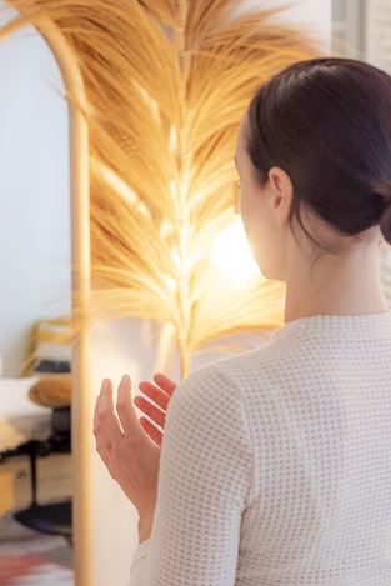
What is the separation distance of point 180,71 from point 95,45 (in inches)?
6.8

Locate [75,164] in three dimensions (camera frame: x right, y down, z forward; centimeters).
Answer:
(-24, -25, 241)

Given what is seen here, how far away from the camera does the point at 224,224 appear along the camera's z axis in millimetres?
2463

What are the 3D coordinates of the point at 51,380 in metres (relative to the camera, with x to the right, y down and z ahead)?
(-0.29, 0.18, 2.45)

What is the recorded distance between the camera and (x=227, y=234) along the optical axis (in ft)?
7.93

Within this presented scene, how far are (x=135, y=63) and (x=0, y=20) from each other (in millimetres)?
271

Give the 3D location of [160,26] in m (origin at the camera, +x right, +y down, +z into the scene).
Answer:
(-0.07, -0.52, 2.44)

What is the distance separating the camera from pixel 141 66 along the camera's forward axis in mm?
2416

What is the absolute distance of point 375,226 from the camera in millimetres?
1224

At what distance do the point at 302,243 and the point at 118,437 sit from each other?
31 cm

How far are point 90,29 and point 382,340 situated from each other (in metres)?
1.34

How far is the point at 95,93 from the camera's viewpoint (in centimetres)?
242

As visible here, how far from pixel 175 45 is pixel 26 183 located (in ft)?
1.29

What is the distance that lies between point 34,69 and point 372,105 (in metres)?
1.31

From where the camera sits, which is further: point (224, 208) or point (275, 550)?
point (224, 208)

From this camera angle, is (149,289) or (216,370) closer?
(216,370)

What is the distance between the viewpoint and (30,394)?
244 centimetres

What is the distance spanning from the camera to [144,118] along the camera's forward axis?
7.95ft

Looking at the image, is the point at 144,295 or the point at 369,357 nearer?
the point at 369,357

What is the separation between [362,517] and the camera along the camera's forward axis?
1.22m

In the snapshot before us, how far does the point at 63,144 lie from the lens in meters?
2.42
